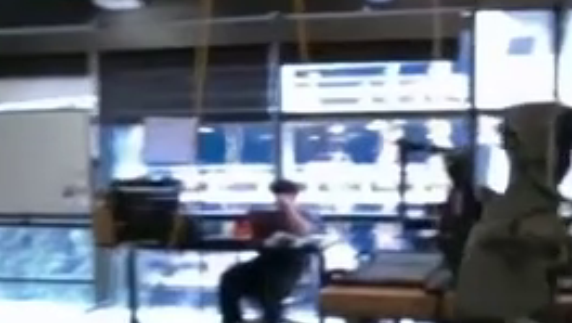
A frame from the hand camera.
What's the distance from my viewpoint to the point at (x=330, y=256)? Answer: 3.97 metres
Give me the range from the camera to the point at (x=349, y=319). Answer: 2.04 metres
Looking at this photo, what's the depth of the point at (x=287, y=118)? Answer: 4.56 metres
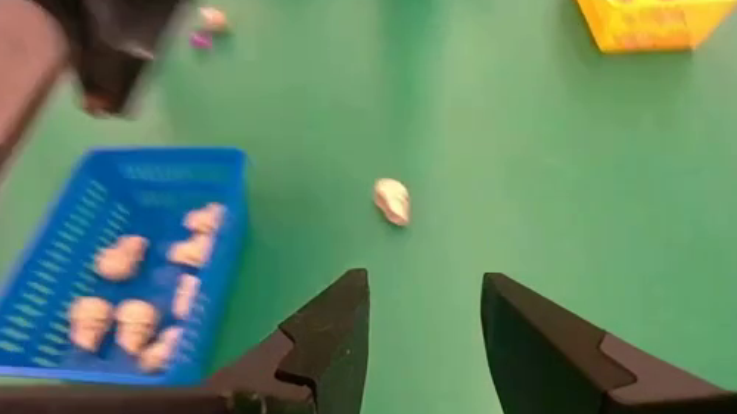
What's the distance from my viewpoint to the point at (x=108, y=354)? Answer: 0.29 metres
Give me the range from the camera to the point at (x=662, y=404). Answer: 0.05 metres
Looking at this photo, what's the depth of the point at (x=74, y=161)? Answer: 0.40 metres
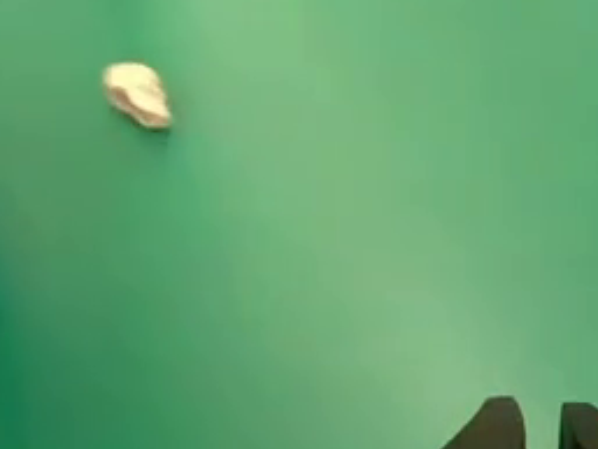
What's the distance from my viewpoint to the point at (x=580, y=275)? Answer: 0.32 metres
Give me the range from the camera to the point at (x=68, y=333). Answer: 0.33 metres
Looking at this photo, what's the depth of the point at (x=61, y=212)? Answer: 0.36 metres
